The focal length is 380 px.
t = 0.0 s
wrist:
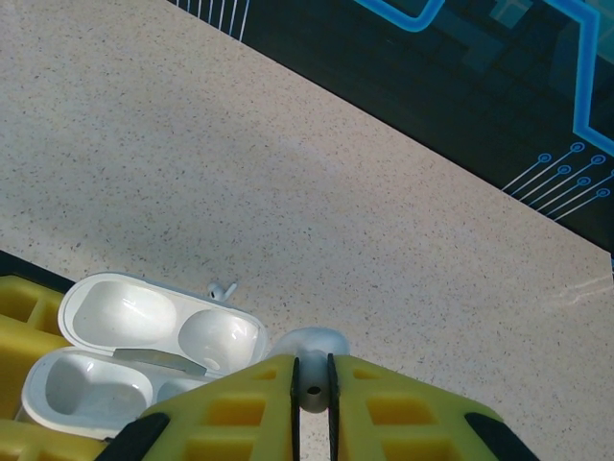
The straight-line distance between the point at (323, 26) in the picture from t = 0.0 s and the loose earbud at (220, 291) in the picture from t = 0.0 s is 40.0 cm.
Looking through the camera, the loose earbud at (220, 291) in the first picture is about 39.4 cm away.
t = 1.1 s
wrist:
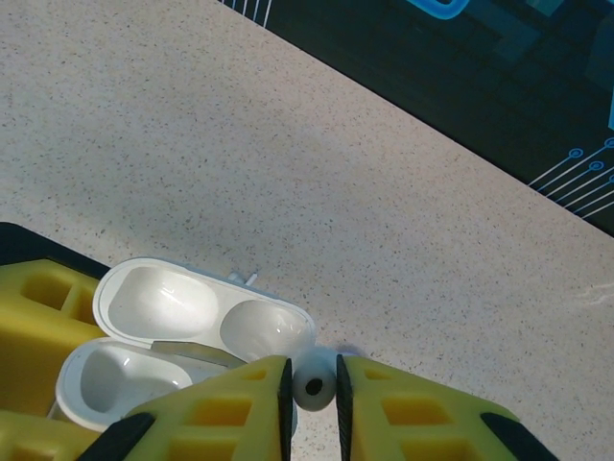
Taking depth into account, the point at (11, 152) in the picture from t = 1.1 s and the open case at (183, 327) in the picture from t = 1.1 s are 42.0 cm apart.
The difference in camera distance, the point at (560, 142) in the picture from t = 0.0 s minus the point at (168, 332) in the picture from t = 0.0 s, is 43.1 cm.
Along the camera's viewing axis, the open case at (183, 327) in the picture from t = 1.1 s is 9.8 cm out.
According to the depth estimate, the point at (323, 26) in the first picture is 53.4 cm from the camera.
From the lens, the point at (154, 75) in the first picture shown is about 51.0 cm away.
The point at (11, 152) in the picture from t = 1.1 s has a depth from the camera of 39.1 cm.
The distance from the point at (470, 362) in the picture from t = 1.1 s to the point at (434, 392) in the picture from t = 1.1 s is 43.4 cm.
